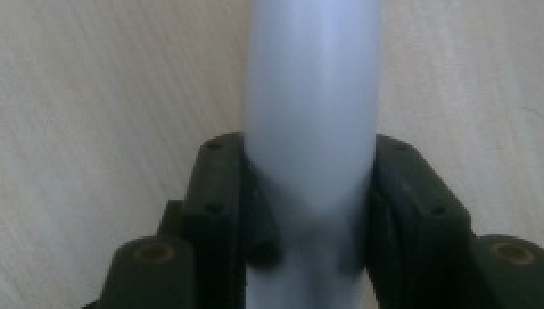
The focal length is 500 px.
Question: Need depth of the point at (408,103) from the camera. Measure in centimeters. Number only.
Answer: 11.8

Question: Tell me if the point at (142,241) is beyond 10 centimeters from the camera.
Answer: No.

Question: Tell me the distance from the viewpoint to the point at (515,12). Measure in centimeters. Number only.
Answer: 11.4

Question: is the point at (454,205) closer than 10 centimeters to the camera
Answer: Yes.

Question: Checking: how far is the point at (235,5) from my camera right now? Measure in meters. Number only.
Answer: 0.111

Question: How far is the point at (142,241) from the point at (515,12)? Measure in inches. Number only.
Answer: 3.8

